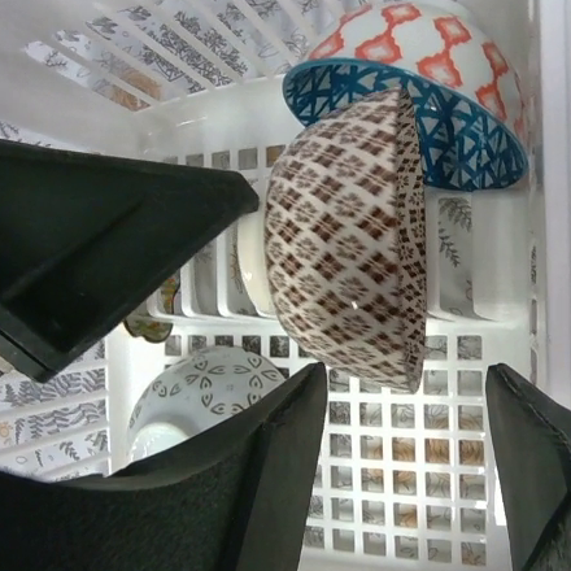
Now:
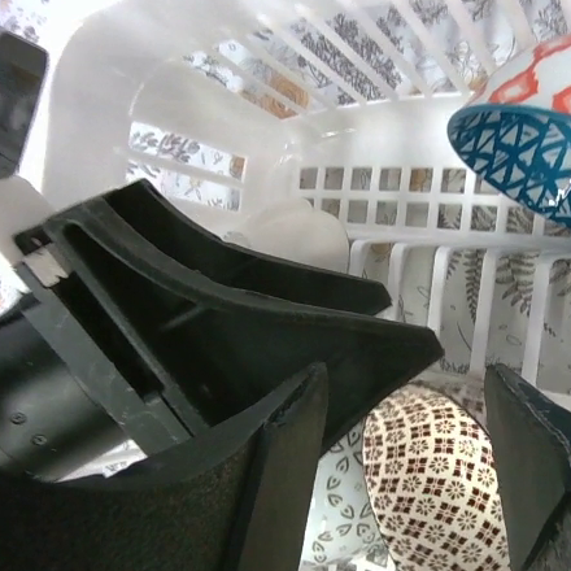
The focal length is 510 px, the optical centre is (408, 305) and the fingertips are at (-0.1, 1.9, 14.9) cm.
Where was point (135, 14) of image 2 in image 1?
out of view
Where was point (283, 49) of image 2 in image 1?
[133, 44]
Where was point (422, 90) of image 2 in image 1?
[266, 74]
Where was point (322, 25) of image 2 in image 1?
[169, 20]
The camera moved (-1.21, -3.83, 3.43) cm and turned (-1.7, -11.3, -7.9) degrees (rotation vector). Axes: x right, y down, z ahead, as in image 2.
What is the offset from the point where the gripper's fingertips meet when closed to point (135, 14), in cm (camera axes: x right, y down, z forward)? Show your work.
Match in image 1: out of view, so can't triangulate
Estimated depth ≈ 20.8 cm
Right of the camera ≈ -11.3 cm
Down from the camera ≈ -12.1 cm
From the fingertips = (right, down, depth) − fingertips = (-11.3, -12.1, 20.8) − (-0.1, 1.9, 14.9) = (-11.2, -14.0, 5.9) cm
Between the fingers? no
